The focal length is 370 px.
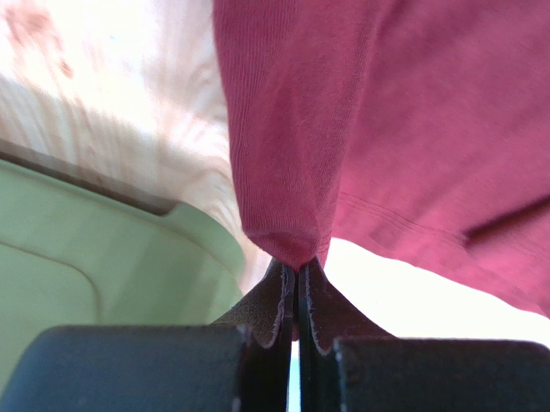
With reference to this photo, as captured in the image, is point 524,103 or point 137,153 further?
point 137,153

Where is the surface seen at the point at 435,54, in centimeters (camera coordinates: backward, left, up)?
(-12.3, -5.4, 5.1)

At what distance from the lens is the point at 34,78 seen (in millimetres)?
177

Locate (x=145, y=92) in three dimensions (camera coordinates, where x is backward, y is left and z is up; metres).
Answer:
(-0.167, 0.057, 0.049)

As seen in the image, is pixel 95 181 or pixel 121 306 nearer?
pixel 121 306

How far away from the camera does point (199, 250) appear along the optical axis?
206 mm

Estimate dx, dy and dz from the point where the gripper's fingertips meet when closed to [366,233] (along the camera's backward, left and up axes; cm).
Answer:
(-5.0, -4.1, 0.5)

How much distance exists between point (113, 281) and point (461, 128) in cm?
16.4

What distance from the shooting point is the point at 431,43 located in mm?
120

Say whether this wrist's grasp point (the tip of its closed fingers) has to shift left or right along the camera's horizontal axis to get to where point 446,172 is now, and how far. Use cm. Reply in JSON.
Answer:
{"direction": "right", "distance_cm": 6.5}

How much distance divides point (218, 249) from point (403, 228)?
0.351ft

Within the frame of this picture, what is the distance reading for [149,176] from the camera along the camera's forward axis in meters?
0.212

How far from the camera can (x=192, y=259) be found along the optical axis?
200mm

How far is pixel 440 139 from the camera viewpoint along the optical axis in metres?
0.146

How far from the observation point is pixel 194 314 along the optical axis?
0.188 meters

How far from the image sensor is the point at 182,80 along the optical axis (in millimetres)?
157

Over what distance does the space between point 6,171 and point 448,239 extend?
0.756ft

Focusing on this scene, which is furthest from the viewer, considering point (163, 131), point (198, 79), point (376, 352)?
point (163, 131)

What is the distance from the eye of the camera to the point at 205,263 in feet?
0.671

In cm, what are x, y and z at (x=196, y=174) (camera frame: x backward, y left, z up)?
(-20.1, 4.1, 1.7)

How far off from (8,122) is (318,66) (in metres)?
0.175

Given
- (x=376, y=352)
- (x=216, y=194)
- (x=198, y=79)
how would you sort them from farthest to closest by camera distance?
(x=216, y=194) > (x=198, y=79) > (x=376, y=352)

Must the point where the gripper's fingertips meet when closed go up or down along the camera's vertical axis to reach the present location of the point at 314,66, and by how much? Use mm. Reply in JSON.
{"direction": "up", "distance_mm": 69}

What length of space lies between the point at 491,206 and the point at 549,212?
2.4 centimetres

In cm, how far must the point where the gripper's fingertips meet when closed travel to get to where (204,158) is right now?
7.5

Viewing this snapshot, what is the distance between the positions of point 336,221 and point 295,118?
7.7 centimetres

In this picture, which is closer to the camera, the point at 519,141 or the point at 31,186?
the point at 519,141
